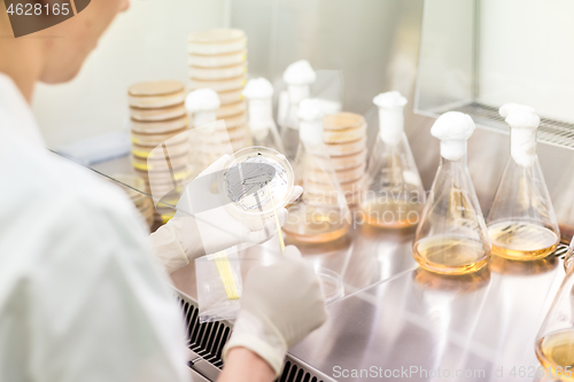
Which of the erlenmeyer flask at (452, 207) and the white latex glove at (207, 227) is at the greater distance from the camera? Reply in plain English.
Of the erlenmeyer flask at (452, 207) and the white latex glove at (207, 227), the one farther from the camera is the erlenmeyer flask.
how far is it the petri dish at (256, 184) to the white foam stopper on flask at (521, 132)
Reply in plain English.
The real-world distance between the petri dish at (256, 184) and the white foam stopper on flask at (521, 132) is approximately 37.4 cm.
If you measured straight from the spot at (413, 118) to the white latex glove at (207, 227) with a ruler, what would you get? Reply in plain English.
The vector from the spot at (413, 118) to the white latex glove at (207, 227) has a length of 51.1 cm.
please estimate depth for the petri dish at (256, 184)
Reply in plain English.
The petri dish at (256, 184) lies at roughly 103.4 cm from the camera.
camera to the white foam stopper on flask at (521, 132) distance pls
Reply in plain English.
The estimated depth of the white foam stopper on flask at (521, 132) from the camera is 113.3 cm.
camera to the spot at (317, 179) distance pls
Reply in plain English.
Seen from the camera, the spot at (317, 179) lies at a depth of 128.8 cm.
